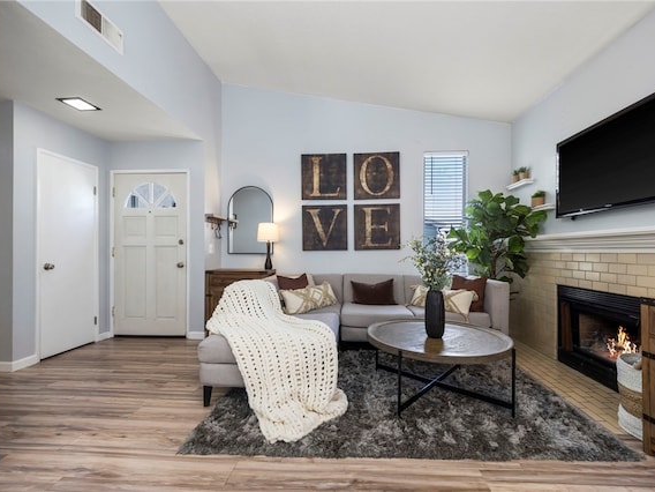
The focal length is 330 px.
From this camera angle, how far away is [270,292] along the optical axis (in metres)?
2.92

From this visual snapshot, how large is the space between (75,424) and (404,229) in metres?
3.58

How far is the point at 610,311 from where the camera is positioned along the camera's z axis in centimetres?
249

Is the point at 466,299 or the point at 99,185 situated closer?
the point at 466,299

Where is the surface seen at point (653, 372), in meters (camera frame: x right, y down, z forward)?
(1.64, 0.63, 1.59)

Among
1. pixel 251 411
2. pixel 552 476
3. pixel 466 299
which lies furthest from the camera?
pixel 466 299

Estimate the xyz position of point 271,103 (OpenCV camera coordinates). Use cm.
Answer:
(-73, -189, 443)

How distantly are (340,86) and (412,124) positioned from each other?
1046mm

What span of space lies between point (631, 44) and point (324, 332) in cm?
304

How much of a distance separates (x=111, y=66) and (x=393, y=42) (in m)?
2.28

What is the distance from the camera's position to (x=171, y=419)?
210 cm

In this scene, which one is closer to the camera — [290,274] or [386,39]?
[386,39]

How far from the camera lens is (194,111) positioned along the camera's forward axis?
374cm

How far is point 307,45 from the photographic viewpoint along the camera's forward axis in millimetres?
3241

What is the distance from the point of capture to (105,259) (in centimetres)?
408

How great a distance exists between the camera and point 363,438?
5.92ft

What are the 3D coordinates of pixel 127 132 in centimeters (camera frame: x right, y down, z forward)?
(-220, -126, 375)

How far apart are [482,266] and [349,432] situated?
8.17 ft

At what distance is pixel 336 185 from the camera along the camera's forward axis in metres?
4.29

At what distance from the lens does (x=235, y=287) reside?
2.73 metres

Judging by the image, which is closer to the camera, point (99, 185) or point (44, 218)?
point (44, 218)

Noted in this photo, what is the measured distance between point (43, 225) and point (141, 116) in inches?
55.7

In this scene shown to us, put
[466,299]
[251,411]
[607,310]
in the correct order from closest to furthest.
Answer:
[251,411]
[607,310]
[466,299]
